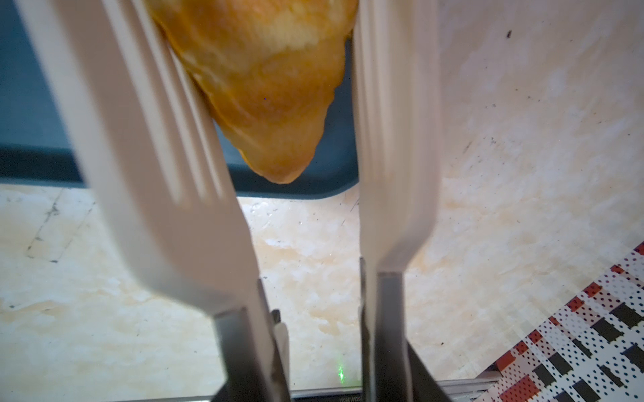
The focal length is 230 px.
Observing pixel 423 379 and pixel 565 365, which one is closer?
pixel 423 379

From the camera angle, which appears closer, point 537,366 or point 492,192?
point 492,192

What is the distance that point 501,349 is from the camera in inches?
13.22

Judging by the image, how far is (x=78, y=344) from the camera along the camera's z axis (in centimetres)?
15.1

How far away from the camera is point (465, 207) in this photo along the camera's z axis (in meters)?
0.17

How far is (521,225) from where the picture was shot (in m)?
0.19

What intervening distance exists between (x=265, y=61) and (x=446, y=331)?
1.026 ft

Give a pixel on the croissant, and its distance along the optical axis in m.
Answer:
(265, 76), 0.067 m

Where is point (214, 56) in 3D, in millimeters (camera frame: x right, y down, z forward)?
(-31, -36, 61)

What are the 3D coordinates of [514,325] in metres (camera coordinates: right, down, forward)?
(0.249, 0.161, 0.299)

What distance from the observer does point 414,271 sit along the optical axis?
191 mm

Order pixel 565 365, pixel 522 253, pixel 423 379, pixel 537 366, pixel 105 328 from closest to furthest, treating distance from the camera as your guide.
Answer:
1. pixel 423 379
2. pixel 105 328
3. pixel 522 253
4. pixel 565 365
5. pixel 537 366

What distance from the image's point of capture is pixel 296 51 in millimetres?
67

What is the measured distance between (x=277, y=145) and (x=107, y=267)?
12.7cm

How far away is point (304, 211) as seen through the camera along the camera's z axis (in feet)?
0.45

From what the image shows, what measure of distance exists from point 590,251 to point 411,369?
31.7cm

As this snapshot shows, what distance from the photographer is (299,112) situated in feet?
0.26

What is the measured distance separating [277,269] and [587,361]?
18.48 inches
